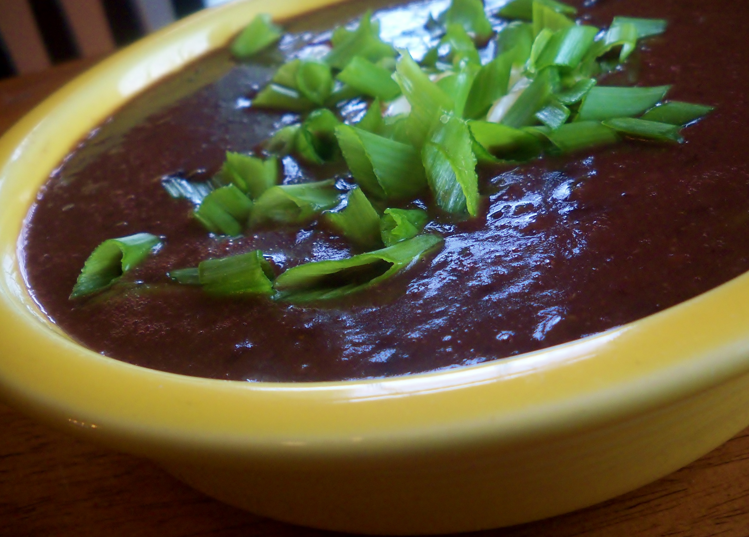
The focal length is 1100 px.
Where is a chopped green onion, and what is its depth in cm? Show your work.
Position in the image: (351, 271)
Edge pixels: (278, 295), (441, 243)
Span in pixels = √((441 − 278)² + (295 − 243)²) = 171 px
Actual span ≈ 2.6 cm
Distance from the camera = focal length × actual span / span in pixels = 1100 × 2.6 / 171 = 16.7 cm
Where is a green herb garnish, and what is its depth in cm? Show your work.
Position in the image: (113, 262)
Edge pixels: (70, 293), (153, 235)
Span in pixels = √((153 − 70)² + (293 − 235)²) = 101 px
Actual span ≈ 1.7 cm
Distance from the camera = focal length × actual span / span in pixels = 1100 × 1.7 / 101 = 18.5 cm
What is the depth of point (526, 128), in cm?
18.3
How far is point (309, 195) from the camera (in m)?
0.184
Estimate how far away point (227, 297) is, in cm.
16.9
